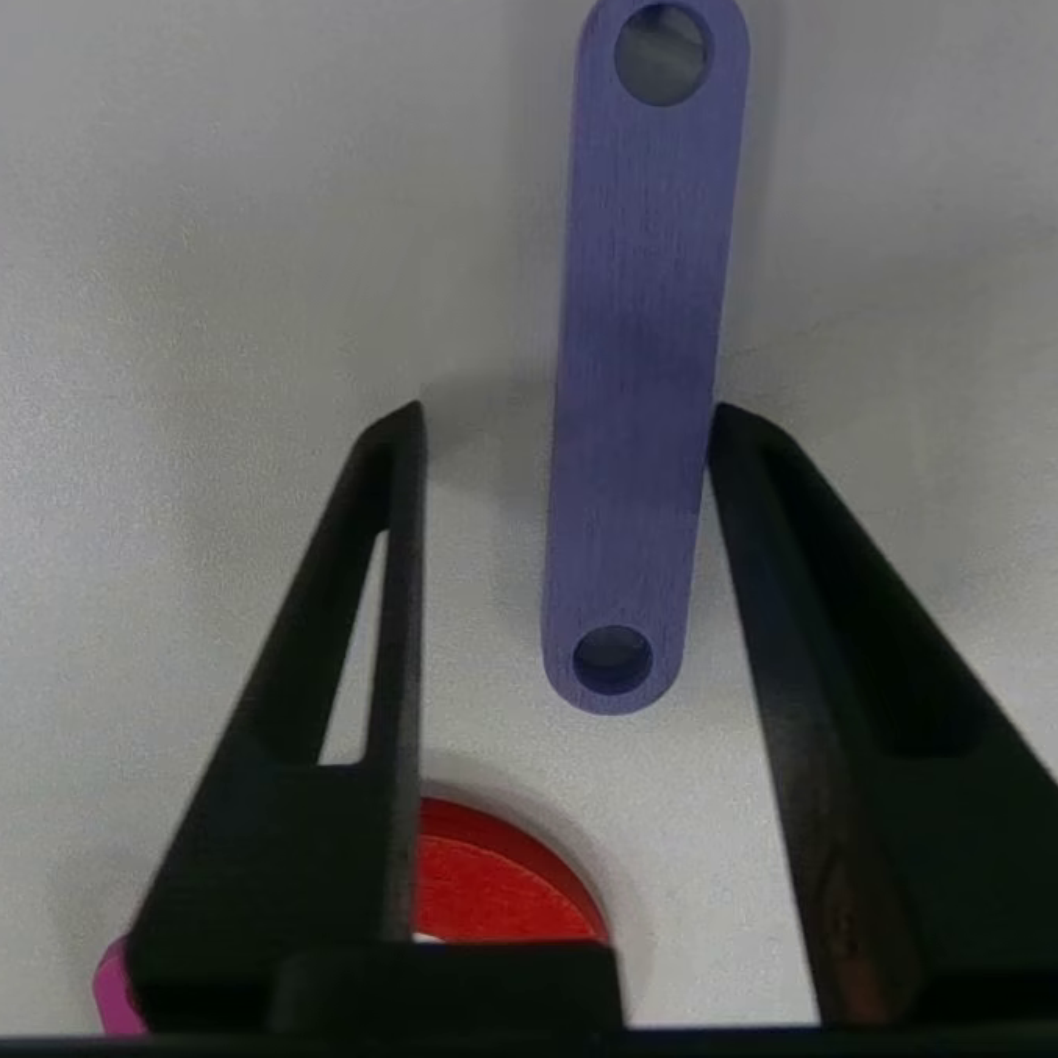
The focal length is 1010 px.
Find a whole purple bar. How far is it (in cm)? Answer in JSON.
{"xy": [657, 122], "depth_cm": 10.4}
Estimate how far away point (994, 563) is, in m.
0.132
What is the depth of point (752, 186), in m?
0.116
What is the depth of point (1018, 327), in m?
0.121
